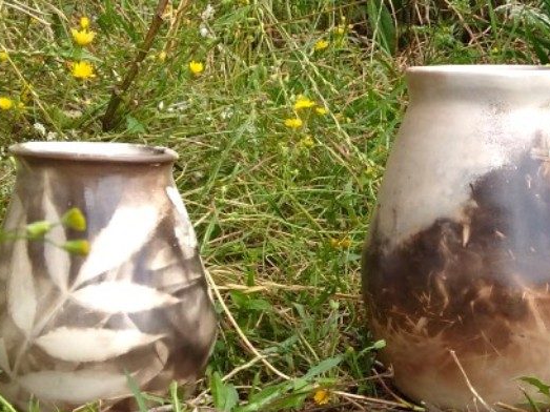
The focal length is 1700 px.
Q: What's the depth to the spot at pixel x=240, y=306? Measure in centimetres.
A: 129.6cm
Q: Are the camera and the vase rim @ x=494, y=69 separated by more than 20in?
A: yes
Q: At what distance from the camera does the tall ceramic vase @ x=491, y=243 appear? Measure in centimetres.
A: 115.9cm
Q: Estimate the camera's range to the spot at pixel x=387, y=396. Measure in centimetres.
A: 125.8cm
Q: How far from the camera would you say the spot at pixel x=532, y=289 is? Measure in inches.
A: 45.8in
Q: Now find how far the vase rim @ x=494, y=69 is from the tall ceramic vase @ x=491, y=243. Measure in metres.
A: 0.119m
